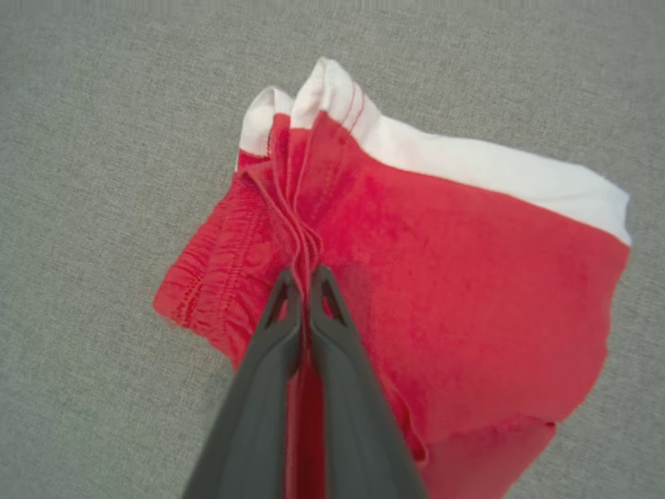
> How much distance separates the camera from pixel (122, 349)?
7 inches
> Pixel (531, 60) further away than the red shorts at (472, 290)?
Yes
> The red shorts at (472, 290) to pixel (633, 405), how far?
4 inches
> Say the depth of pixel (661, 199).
8 inches
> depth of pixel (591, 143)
8 inches
